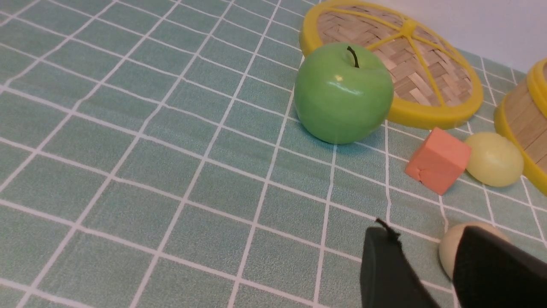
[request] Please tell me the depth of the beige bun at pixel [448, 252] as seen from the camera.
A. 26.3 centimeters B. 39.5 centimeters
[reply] A.
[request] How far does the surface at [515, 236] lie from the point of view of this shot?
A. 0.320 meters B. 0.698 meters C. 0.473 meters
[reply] A.
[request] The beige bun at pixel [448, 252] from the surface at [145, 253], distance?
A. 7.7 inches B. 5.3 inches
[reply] A.
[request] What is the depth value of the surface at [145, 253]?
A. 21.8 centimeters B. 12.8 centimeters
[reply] A.
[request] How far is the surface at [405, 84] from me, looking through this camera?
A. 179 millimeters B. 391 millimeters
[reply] B.
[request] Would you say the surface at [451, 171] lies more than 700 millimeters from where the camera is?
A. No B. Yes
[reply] A.
